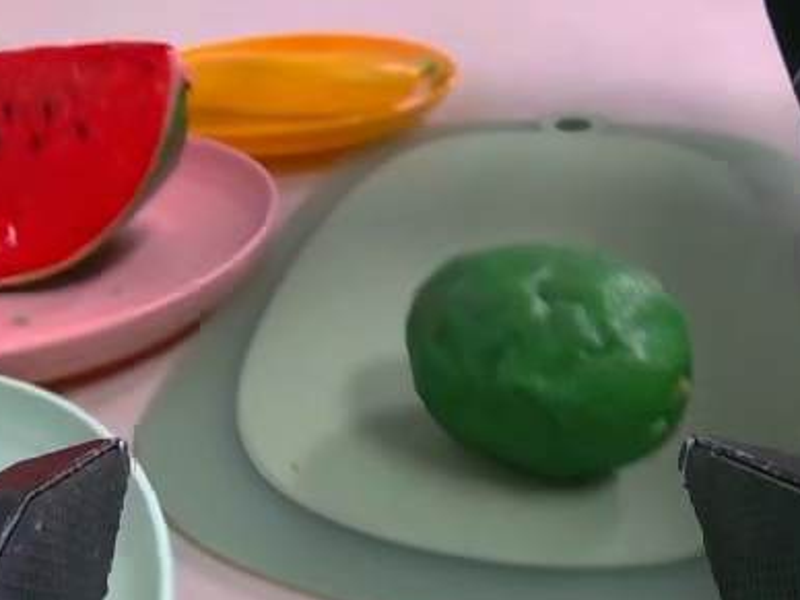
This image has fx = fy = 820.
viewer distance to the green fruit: 17.2cm
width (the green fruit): 6.4cm
